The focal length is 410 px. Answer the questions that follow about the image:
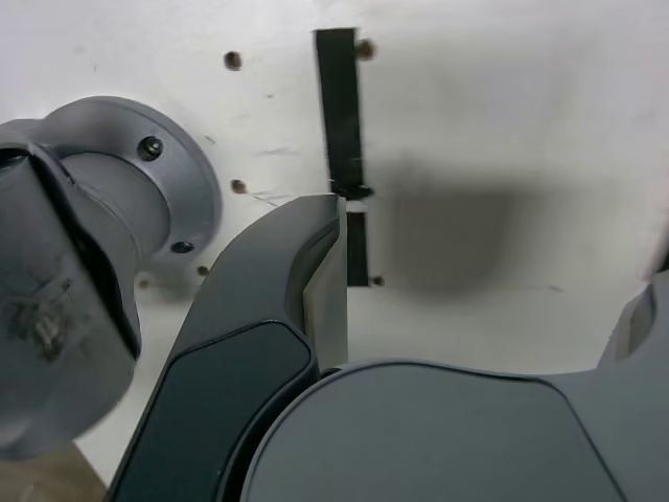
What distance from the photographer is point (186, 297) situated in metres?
0.280

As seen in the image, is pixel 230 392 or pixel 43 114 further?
pixel 43 114

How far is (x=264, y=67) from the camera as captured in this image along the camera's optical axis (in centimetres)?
19.7

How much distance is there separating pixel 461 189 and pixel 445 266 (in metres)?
0.052

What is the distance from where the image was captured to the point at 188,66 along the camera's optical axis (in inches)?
7.78

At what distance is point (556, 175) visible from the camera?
22.3 cm

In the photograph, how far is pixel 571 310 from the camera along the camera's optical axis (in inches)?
10.57

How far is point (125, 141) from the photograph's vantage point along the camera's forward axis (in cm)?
21.0

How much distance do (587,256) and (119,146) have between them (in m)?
0.275

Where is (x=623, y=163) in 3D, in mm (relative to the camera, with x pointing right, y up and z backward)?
(158, 47, -218)

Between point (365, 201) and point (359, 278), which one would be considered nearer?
point (365, 201)

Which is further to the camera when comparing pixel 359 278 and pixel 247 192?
pixel 359 278

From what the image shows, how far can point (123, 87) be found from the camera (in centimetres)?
20.4

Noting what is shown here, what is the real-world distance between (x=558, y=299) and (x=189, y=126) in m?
0.248

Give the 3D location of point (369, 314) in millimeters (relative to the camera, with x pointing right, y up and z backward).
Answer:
(26, -43, -281)

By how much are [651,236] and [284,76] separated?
0.227 meters

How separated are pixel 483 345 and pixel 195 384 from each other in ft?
0.859

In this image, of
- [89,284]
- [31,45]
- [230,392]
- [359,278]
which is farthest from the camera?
[359,278]

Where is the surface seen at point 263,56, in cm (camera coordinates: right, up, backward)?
(-3.2, 9.3, -19.4)

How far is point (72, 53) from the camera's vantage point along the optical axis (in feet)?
0.646

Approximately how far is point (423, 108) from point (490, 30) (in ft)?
0.144

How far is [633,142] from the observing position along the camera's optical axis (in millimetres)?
211

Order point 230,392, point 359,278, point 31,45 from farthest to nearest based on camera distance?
1. point 359,278
2. point 31,45
3. point 230,392
